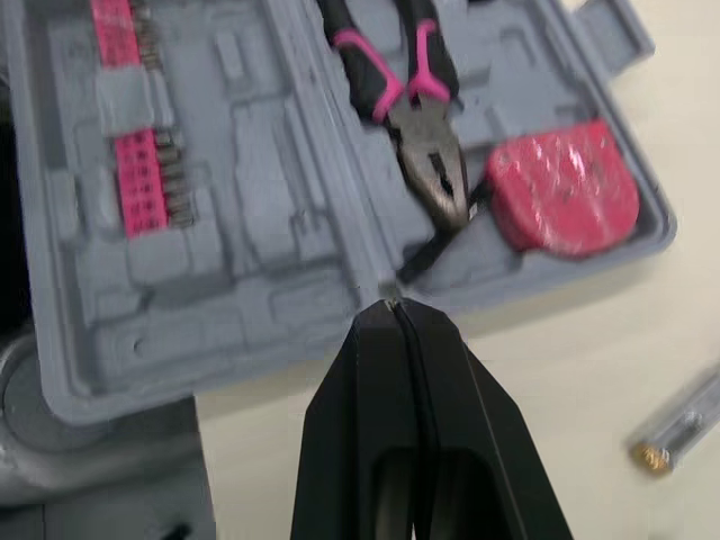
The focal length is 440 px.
The distance from the camera to the surface at column 53, row 309 is 6.1 inches.
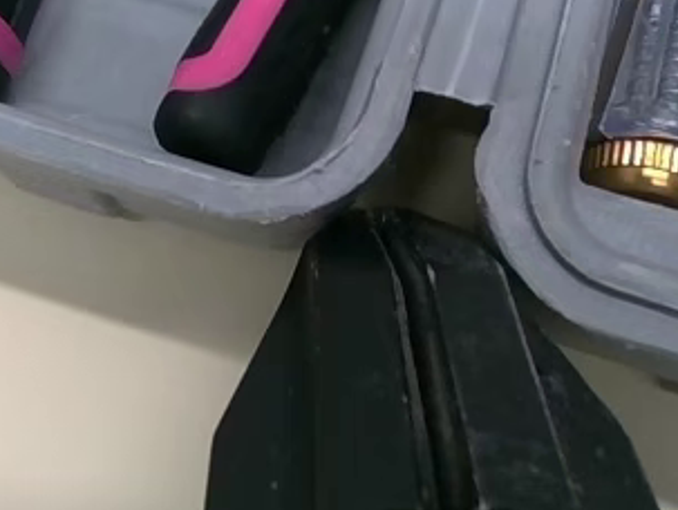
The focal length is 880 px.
The distance from the camera to the surface at column 27, row 52 is 4.0 inches.
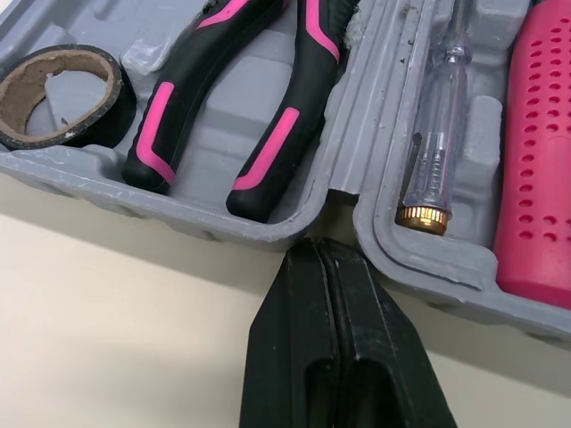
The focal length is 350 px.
The distance from the camera to the surface at column 300, row 52 is 4.1 inches.
